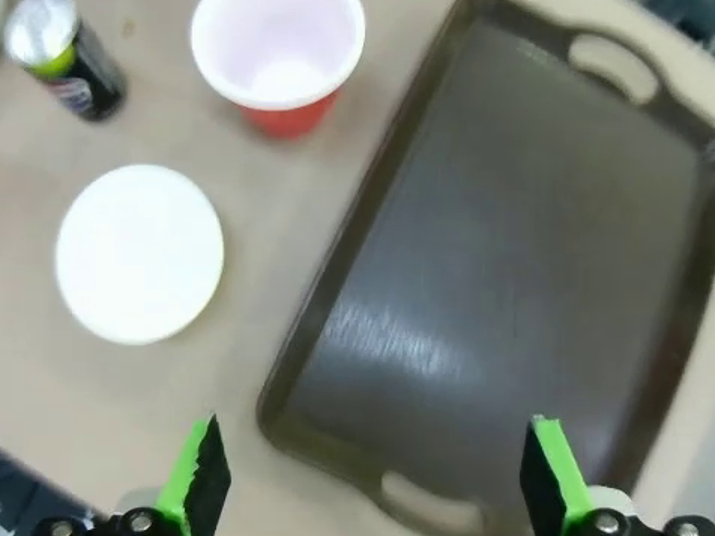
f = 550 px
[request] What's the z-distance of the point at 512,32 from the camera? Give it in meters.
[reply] 0.403 meters
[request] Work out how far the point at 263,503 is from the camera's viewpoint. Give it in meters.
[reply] 0.367 meters
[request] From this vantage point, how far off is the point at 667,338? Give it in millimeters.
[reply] 388 millimeters
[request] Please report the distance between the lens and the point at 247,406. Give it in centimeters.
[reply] 37.2 centimeters
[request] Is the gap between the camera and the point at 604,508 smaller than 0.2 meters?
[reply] Yes
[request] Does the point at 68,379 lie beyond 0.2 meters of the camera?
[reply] Yes
